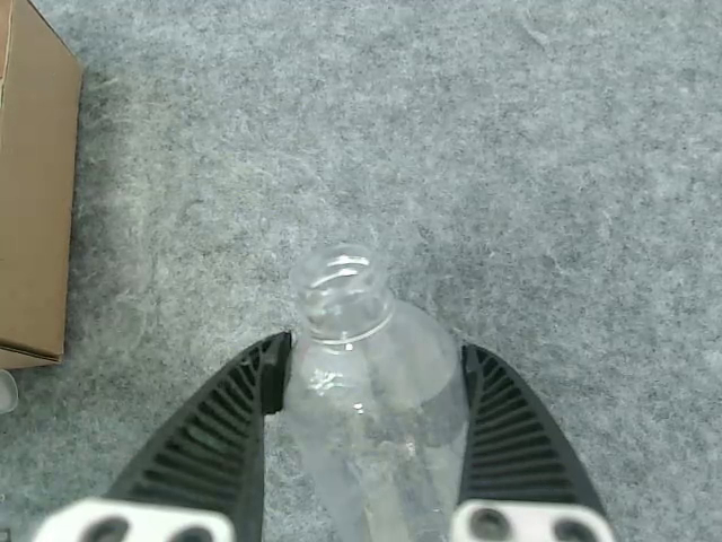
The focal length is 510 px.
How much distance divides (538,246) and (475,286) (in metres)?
0.032

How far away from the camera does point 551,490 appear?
0.083 metres

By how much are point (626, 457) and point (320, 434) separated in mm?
123

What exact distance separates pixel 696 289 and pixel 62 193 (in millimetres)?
269

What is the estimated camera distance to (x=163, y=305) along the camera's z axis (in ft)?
0.716

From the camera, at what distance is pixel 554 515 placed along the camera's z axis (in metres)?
0.075

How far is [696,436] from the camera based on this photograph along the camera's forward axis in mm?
189

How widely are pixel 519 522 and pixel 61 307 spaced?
0.203 m

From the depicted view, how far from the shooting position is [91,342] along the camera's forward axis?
0.705 feet

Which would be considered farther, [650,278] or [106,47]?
[106,47]

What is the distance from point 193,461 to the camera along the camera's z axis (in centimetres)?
9.0

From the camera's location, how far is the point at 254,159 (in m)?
0.237

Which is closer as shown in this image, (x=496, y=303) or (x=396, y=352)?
(x=396, y=352)

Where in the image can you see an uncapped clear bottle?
(377, 417)

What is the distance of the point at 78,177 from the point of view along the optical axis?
23.9 centimetres

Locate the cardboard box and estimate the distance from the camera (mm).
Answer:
(35, 191), 202 mm

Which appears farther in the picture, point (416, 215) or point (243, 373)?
point (416, 215)

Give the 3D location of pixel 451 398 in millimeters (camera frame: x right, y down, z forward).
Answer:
(21, 32, 131)

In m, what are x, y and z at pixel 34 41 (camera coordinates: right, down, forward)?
(-0.140, -0.096, 0.210)
